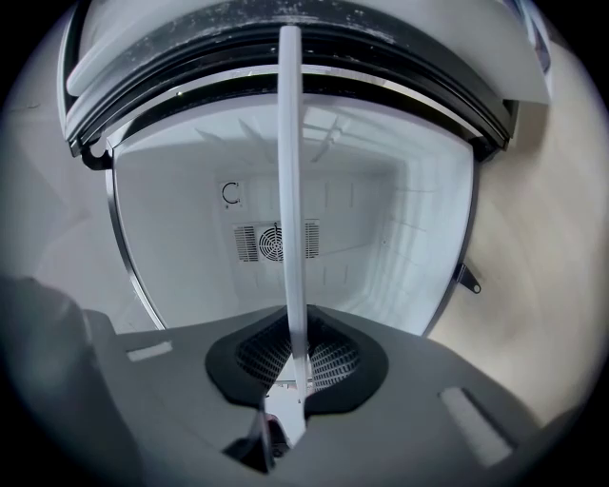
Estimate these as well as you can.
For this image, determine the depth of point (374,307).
0.348 m

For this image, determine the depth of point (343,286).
0.400 m

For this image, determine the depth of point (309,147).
0.158 m

